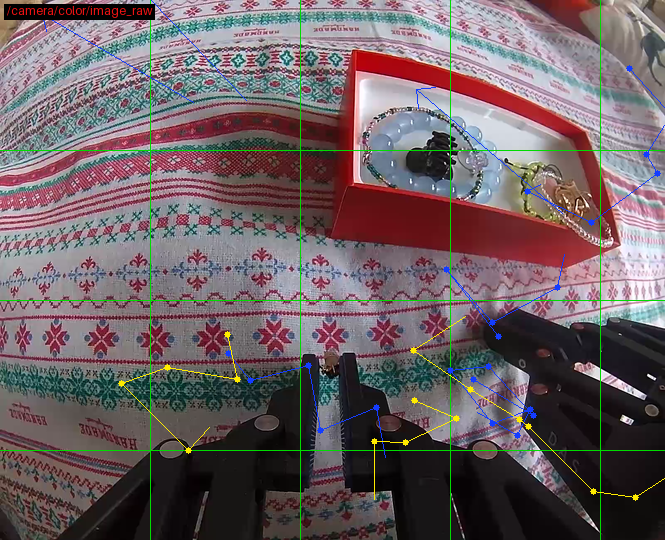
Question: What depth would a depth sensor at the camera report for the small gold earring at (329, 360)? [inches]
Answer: about 5.7 inches

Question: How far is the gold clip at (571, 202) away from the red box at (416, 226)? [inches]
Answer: about 4.7 inches

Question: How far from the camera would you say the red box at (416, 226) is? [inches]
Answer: about 6.0 inches

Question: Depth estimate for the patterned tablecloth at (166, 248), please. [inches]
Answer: about 5.6 inches

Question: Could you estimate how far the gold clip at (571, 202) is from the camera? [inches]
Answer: about 5.9 inches

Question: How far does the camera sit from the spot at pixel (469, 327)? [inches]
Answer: about 6.5 inches

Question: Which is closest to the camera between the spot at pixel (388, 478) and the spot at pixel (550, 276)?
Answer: the spot at pixel (388, 478)

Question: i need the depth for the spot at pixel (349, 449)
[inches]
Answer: about 2.9 inches

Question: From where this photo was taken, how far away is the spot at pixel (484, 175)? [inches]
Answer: about 5.8 inches

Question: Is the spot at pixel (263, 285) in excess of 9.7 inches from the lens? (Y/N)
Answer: N

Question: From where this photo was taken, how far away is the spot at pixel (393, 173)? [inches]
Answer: about 5.4 inches

